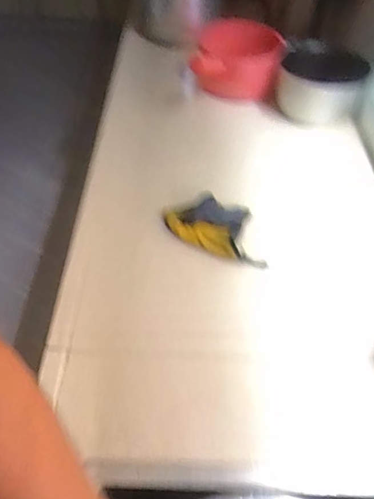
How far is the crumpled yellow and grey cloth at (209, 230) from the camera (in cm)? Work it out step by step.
Edges: (163, 221), (266, 263)
True size ≈ 19.7 cm
Size in pixels = √((266 - 163)² + (263 - 221)²) = 111 px
Focal length ≈ 420 px
Distance = focal length × true size / size in pixels = 420 × 19.7 / 111 = 74.5 cm
